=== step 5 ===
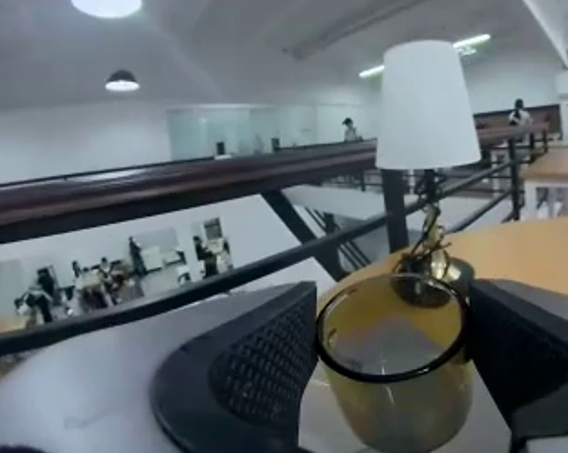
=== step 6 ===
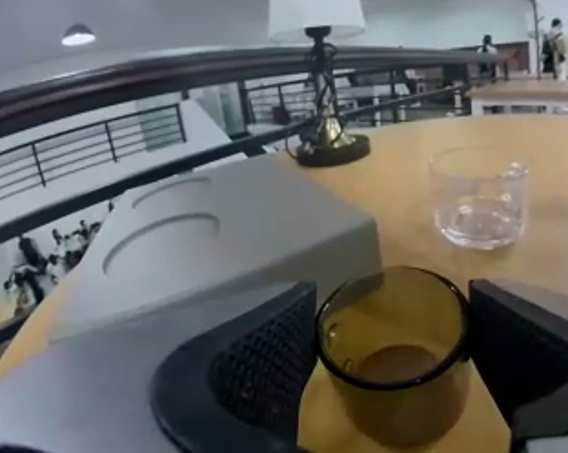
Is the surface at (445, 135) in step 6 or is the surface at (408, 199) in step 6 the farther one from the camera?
The farther one is the surface at (445, 135) in step 6.
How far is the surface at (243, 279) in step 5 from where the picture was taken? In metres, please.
Roughly 0.63 metres.
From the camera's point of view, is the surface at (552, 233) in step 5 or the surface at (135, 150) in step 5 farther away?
The more distant is the surface at (135, 150) in step 5.
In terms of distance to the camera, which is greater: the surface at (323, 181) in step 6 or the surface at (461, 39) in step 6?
The surface at (461, 39) in step 6, it's more distant.
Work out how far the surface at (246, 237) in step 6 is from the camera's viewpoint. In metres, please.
Approximately 0.17 metres.
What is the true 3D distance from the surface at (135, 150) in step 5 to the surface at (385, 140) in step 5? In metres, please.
Around 5.94 metres, point to point.
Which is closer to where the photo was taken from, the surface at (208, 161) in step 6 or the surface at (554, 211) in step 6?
The surface at (554, 211) in step 6 is closer to the camera.
